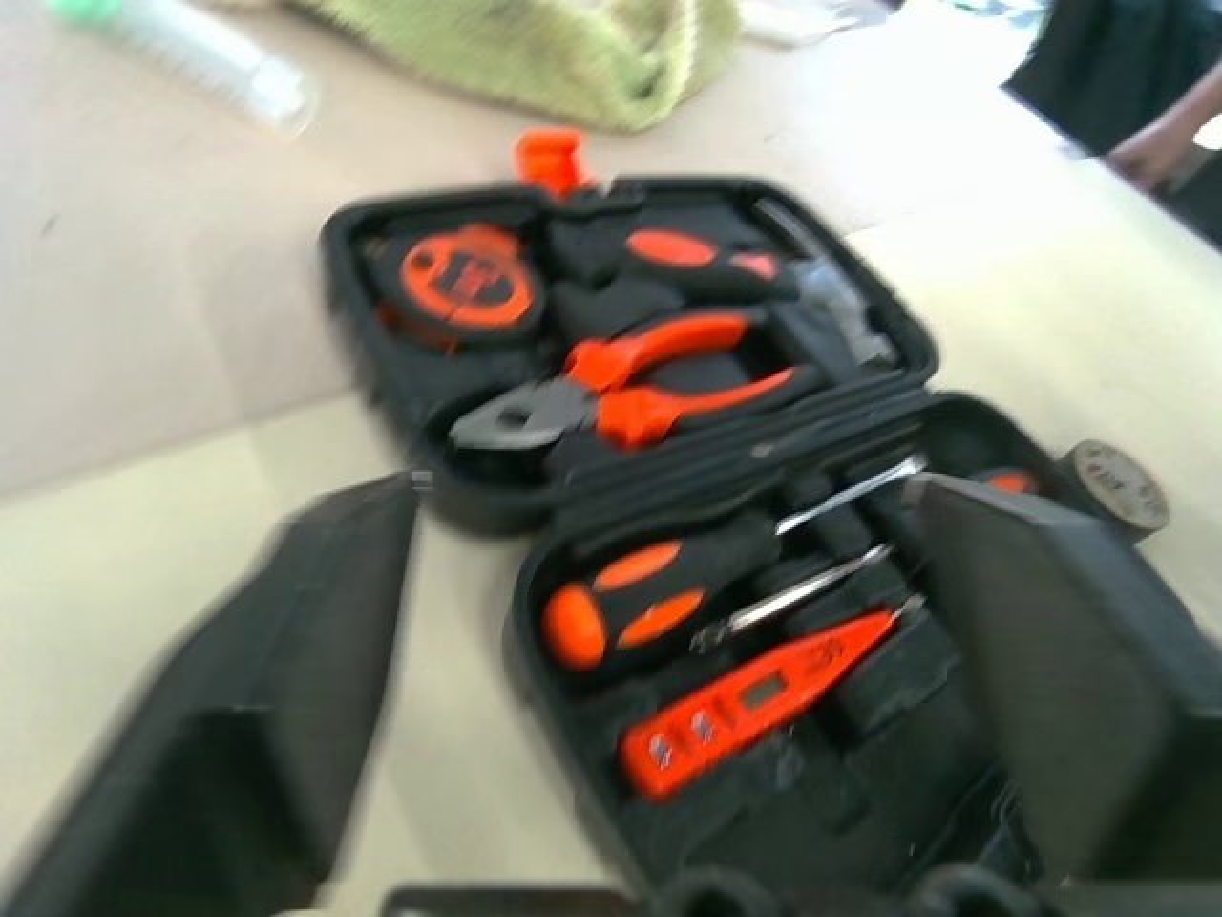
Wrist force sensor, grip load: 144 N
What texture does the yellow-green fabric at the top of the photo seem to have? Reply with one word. Fuzzy
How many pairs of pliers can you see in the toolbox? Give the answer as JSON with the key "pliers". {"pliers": 1}
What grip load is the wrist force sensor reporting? 144 N
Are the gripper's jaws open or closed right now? They are open
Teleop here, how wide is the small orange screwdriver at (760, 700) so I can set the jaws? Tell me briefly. The small orange screwdriver at (760, 700): about 1.8cm.
